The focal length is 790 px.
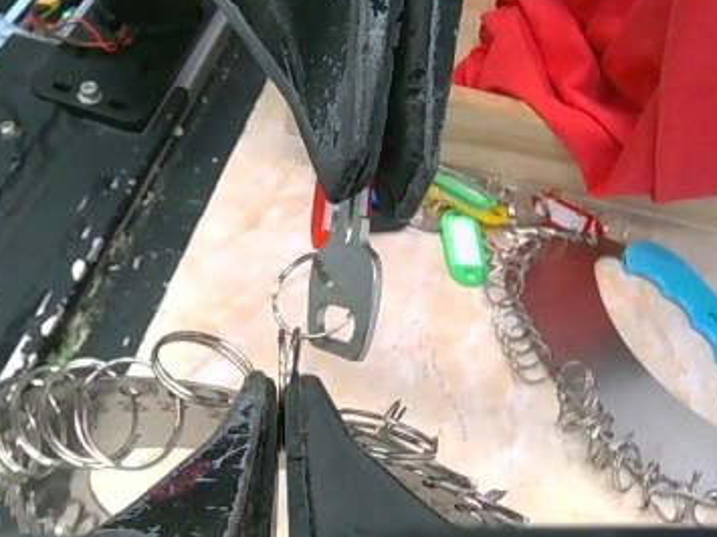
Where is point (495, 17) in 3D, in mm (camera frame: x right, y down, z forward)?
(86, -158, 506)

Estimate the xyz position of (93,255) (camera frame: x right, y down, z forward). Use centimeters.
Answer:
(-13.6, -0.7, 39.9)

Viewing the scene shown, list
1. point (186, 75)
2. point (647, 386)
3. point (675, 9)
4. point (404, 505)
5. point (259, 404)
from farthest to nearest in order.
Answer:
point (186, 75), point (647, 386), point (675, 9), point (259, 404), point (404, 505)

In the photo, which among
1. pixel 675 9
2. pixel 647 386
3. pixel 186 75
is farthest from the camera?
pixel 186 75

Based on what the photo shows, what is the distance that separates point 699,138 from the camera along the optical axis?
39.3cm

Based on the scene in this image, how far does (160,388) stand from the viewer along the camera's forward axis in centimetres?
35.8

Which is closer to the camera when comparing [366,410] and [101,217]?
[366,410]

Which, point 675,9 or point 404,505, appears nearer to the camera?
point 404,505

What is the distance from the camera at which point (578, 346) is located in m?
0.418

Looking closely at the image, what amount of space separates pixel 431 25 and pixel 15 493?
0.286 m

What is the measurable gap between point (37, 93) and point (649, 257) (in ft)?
1.191

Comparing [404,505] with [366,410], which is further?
[366,410]

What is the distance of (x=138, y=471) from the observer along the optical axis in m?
0.333

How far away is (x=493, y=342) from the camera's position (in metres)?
0.414

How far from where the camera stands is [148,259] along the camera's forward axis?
413 mm

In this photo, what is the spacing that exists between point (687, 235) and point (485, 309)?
148 millimetres

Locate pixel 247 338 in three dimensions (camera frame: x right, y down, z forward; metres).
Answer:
(-0.055, 0.034, 0.387)

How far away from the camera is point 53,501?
1.073 feet

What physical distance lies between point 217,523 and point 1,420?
0.295m

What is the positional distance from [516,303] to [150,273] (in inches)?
7.62

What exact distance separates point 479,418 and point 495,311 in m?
0.064

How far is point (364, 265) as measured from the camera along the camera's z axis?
13.9 cm

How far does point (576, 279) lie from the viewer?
445 millimetres
